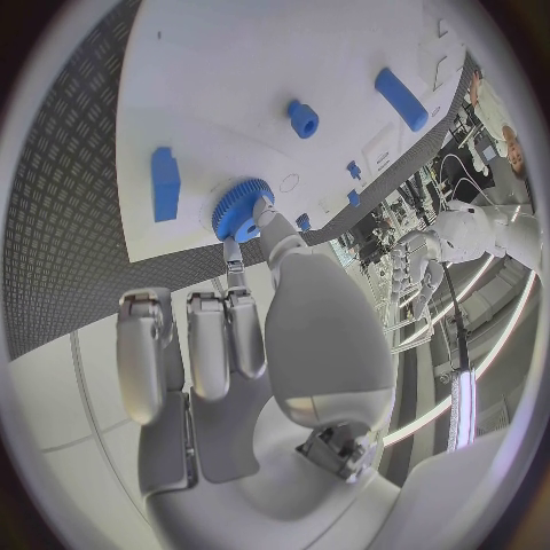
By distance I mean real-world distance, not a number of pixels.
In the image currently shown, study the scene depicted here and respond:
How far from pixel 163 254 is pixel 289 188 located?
0.480ft

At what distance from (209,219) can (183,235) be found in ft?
0.09

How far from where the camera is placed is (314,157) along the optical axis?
13.0 cm

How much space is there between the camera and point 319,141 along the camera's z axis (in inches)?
4.40

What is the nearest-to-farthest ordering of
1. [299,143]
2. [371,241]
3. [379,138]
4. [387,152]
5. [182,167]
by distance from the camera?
[182,167]
[299,143]
[379,138]
[387,152]
[371,241]

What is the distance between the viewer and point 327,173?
0.17 meters

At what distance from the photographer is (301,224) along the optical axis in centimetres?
24.2

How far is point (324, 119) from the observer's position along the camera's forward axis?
0.09 meters

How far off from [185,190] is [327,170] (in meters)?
0.15

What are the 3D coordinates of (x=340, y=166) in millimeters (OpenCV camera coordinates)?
(91, -111, 167)

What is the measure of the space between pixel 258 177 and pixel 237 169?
24 millimetres

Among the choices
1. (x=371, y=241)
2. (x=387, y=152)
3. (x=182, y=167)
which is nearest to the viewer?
(x=182, y=167)

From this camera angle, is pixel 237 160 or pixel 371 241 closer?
pixel 237 160

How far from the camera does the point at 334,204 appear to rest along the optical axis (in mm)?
278

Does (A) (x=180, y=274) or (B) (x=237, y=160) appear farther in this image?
(A) (x=180, y=274)

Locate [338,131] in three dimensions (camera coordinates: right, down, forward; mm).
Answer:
(62, -103, 107)

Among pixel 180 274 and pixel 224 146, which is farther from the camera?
pixel 180 274

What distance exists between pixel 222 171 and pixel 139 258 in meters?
0.10

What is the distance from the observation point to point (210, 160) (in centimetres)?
8.3

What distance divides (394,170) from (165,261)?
0.50m

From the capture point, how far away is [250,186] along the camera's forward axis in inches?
4.61

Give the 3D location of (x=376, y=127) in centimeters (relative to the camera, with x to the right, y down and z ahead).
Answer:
(12.1, -13.4, 12.0)

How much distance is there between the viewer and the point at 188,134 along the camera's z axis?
61 mm
